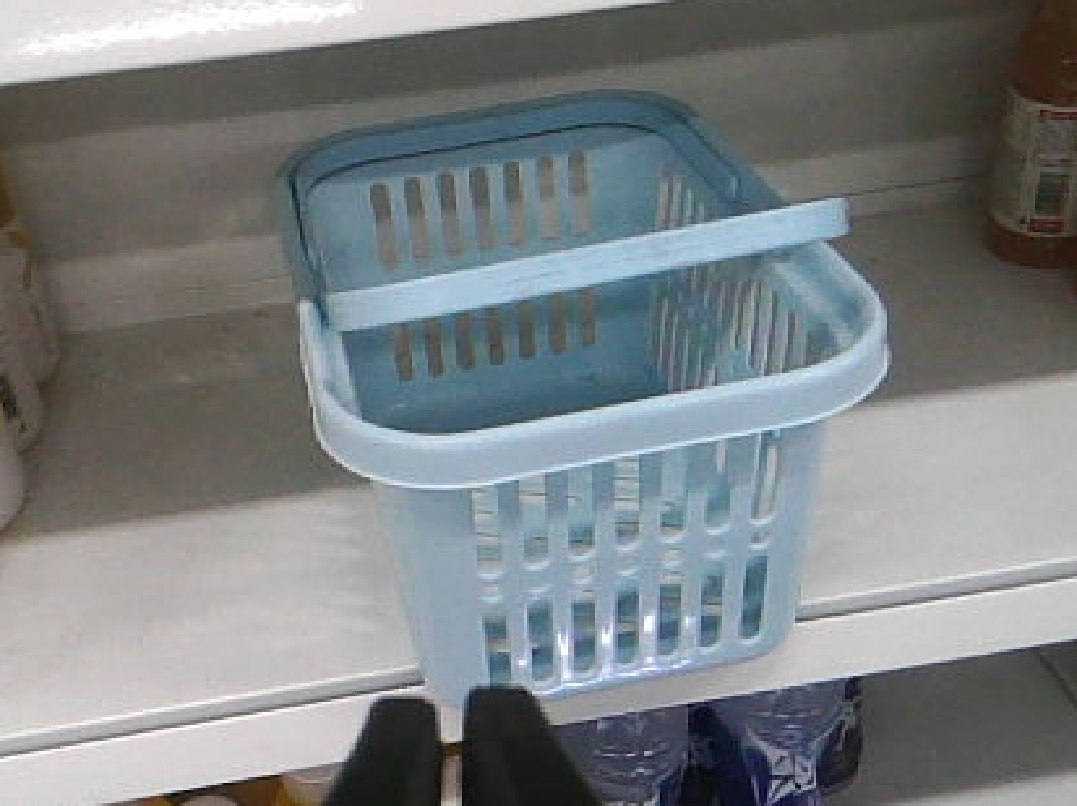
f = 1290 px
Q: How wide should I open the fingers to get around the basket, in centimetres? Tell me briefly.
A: Approximately 18.8 centimetres.
